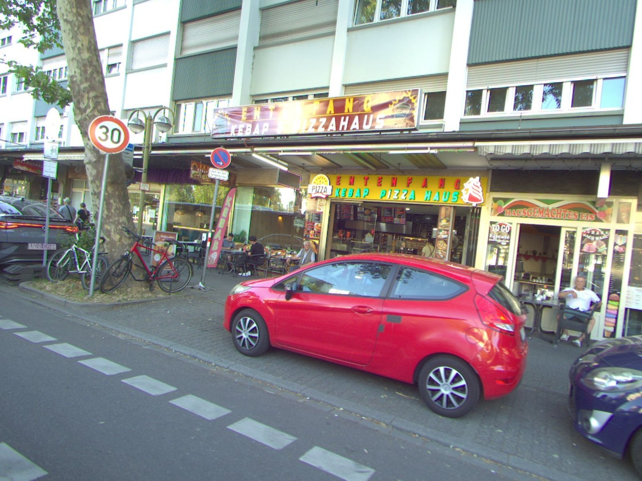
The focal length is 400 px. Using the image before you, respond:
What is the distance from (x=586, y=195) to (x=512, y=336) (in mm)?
5998

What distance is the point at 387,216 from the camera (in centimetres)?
1392

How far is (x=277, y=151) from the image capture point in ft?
32.1

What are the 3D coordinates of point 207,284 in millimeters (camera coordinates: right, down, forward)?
(-2800, 1047, 9942)

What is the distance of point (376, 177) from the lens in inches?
417

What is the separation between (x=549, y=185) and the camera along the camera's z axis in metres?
8.36

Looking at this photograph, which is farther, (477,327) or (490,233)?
(490,233)

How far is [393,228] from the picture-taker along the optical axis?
15560 mm

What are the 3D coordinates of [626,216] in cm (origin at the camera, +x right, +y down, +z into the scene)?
(610, -46, 760)

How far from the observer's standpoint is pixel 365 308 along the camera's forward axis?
165 inches

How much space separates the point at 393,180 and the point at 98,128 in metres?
6.55

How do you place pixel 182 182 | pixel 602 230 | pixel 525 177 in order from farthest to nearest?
pixel 182 182 > pixel 525 177 > pixel 602 230

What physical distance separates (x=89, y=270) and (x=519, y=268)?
32.3 feet

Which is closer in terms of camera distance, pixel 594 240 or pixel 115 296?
pixel 115 296

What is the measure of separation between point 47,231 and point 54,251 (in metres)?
0.81

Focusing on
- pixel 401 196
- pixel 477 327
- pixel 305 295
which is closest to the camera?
pixel 477 327

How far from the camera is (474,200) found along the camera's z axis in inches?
358

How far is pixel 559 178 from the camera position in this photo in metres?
8.27

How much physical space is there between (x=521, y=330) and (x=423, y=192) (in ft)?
21.0

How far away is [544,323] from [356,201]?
5.38 metres

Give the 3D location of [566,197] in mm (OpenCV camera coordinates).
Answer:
(5231, -881, 8179)

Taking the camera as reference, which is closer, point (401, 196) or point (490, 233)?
point (490, 233)

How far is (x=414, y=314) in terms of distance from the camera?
395 centimetres
